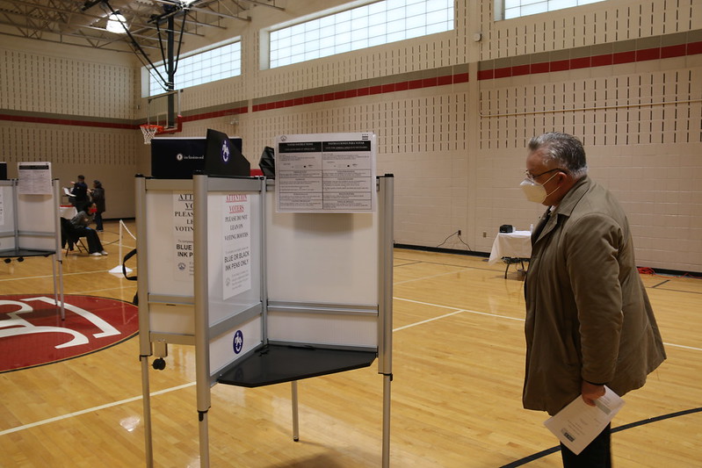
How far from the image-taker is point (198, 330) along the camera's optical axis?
2.04 metres

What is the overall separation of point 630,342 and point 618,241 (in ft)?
1.20

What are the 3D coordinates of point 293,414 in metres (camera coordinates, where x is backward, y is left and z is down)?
(-3.23, 0.32, 1.03)

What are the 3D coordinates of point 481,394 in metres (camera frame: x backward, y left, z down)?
(-3.93, -0.90, 1.11)

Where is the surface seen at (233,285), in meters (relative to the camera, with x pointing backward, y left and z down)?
(-2.29, 0.47, 0.21)

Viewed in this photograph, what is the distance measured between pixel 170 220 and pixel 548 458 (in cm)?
225

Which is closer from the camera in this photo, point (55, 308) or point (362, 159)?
point (362, 159)

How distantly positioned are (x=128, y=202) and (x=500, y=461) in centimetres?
2022

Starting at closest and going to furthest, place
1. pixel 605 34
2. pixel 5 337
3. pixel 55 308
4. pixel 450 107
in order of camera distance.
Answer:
pixel 5 337
pixel 55 308
pixel 605 34
pixel 450 107

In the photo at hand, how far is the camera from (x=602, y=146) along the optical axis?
9.65m

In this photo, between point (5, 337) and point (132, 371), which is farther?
point (5, 337)

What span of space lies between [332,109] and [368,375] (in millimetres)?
10357

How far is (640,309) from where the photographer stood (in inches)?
77.9

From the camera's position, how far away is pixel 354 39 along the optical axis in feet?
43.6

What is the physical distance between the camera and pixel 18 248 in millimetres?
6152

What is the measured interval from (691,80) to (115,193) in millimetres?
18028

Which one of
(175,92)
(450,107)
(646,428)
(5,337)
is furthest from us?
(175,92)

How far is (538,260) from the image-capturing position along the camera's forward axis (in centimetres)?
206

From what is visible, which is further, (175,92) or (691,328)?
(175,92)

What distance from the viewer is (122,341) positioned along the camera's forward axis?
532cm

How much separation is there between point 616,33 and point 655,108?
141 cm

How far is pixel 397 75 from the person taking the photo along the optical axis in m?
12.4

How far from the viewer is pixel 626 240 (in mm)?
1932
